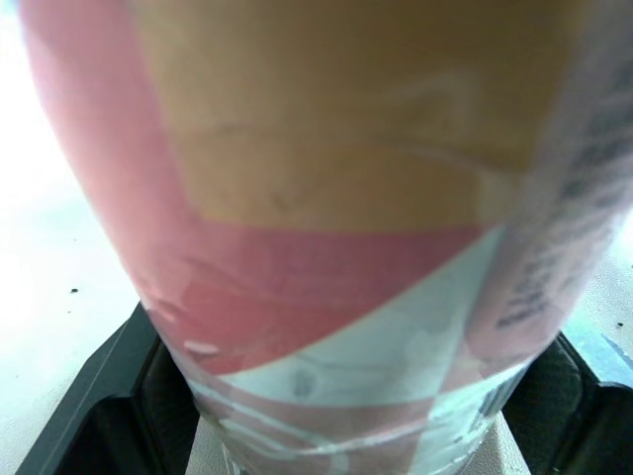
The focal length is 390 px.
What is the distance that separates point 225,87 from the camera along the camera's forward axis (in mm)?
45

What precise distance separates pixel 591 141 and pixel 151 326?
0.075m

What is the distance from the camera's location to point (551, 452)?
0.066 meters

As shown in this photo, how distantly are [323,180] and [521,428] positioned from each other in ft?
0.208

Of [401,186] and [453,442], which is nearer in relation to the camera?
[401,186]

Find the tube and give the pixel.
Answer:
(336, 248)

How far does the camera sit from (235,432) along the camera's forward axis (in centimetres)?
6.6

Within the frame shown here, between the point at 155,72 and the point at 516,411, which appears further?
the point at 516,411

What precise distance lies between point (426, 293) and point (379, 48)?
31 mm

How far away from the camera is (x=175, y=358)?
0.065m

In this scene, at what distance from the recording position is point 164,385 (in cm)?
6.6

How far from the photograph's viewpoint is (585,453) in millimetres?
62

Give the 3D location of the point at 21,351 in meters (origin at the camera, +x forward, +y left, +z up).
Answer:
(0.104, 0.081, -0.031)

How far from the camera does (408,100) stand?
4.4 cm

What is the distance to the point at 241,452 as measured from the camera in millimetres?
70

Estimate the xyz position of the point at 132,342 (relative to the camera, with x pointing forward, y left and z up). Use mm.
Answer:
(67, 32, -18)

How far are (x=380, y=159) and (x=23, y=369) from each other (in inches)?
4.35
